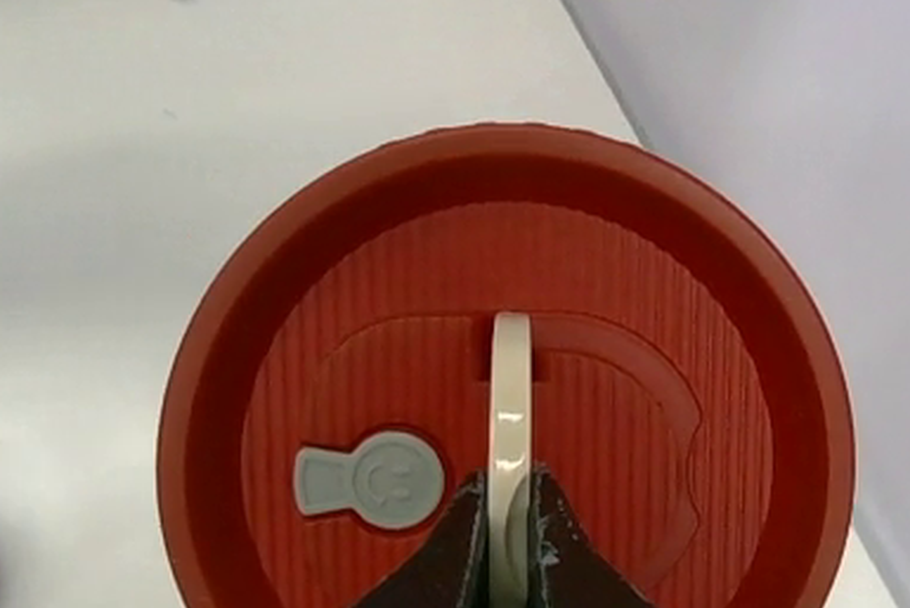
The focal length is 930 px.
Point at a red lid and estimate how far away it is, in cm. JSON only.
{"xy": [691, 429], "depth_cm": 15.0}
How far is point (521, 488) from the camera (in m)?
0.128
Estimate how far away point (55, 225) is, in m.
0.529
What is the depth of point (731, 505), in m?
0.150
